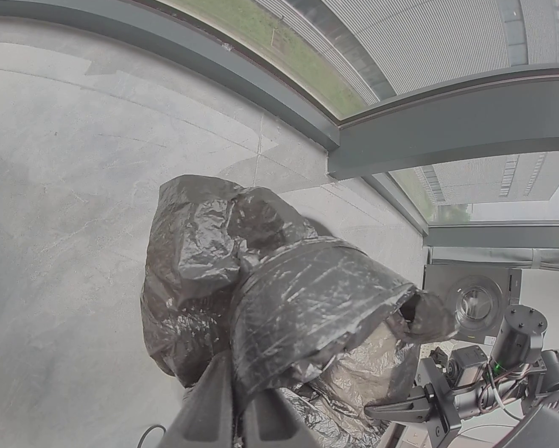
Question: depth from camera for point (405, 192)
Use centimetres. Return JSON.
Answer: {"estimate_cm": 114.3}

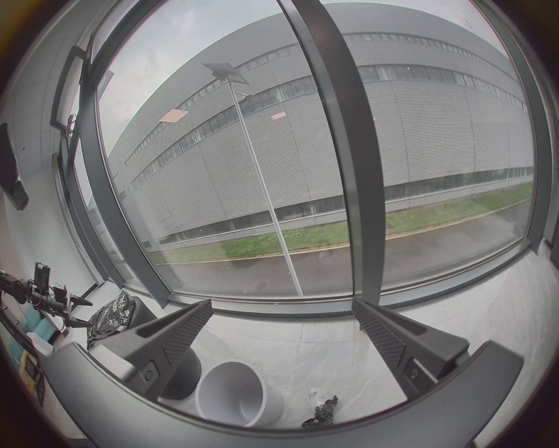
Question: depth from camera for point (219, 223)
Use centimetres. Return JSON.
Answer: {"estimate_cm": 66.6}

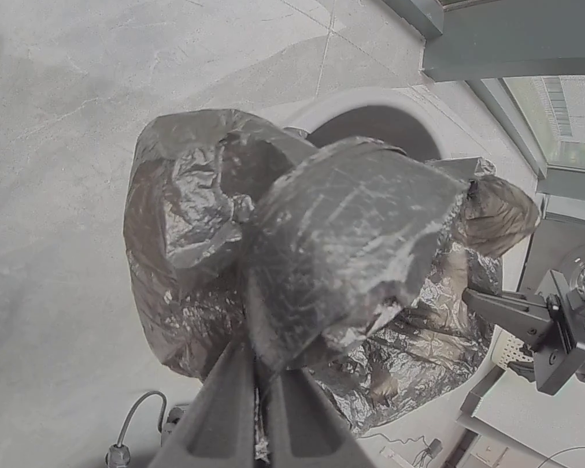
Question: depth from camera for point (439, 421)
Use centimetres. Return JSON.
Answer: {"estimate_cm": 148.1}

